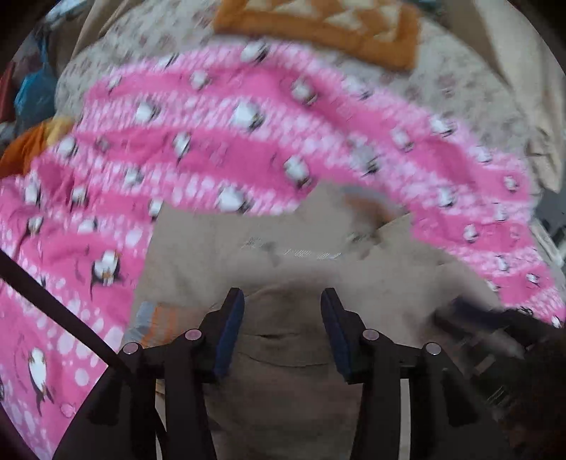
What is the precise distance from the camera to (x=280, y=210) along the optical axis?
31.5cm

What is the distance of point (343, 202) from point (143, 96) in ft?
1.265

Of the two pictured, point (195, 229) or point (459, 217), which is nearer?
point (195, 229)

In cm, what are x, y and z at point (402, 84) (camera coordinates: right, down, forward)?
(22.8, -29.2, 29.4)

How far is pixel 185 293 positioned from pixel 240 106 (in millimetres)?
280

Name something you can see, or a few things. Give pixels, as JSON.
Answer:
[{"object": "tan jacket", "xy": [318, 255]}, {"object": "black cord", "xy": [53, 301]}, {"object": "floral sheet", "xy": [460, 88]}, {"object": "striped cuff", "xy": [155, 318]}]

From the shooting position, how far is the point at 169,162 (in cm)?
29.0

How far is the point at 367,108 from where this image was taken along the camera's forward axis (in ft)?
0.963

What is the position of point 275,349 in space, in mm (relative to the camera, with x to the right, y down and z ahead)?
(-5, 76, 134)

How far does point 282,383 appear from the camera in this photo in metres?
0.118

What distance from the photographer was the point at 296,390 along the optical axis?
115 millimetres

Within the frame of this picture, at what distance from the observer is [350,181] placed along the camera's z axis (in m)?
0.312

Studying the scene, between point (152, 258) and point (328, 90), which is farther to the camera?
point (328, 90)

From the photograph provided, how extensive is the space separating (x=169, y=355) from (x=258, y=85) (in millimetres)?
366

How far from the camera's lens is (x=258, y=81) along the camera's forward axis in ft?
0.946

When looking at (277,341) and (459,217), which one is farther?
(459,217)

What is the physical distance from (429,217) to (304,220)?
25.0cm

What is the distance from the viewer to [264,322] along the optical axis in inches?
5.83
